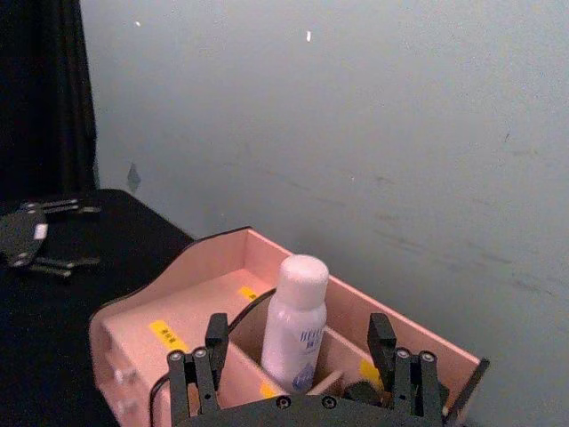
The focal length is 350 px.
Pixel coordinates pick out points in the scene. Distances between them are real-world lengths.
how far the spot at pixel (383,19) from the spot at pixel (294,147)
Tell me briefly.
roughly 184 millimeters
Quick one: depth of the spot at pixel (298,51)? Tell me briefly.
I'd estimate 439 millimeters.
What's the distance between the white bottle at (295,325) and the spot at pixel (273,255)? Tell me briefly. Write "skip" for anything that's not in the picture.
~160 millimeters
